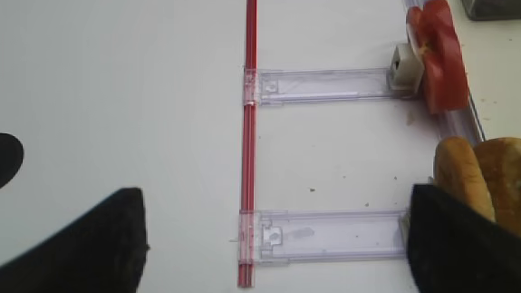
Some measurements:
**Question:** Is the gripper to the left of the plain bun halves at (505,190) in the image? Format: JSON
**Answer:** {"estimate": true}

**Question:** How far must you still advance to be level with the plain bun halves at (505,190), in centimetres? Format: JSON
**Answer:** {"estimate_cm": 13.6}

